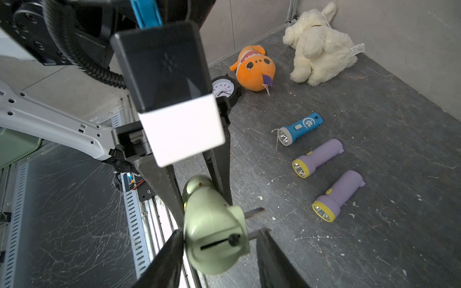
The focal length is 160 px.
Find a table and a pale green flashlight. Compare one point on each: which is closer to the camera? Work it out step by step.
Table: pixel (374, 125), depth ≈ 42.4 cm
Pale green flashlight: pixel (214, 224), depth ≈ 9.6 cm
Comparison: 9.6 < 42.4
Closer: pale green flashlight
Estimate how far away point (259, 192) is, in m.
0.411
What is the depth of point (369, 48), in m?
0.503
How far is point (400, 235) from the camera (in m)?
0.328
